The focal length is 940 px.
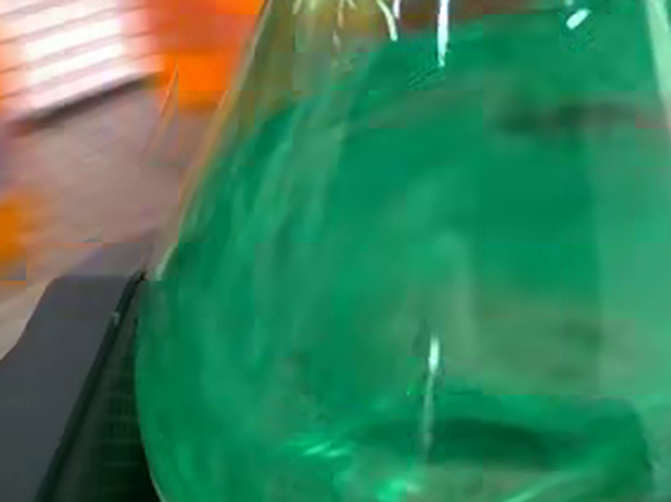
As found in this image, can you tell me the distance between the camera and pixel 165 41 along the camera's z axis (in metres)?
0.404

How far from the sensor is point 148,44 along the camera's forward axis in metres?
0.408

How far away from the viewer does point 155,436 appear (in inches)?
2.67

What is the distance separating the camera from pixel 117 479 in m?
0.069
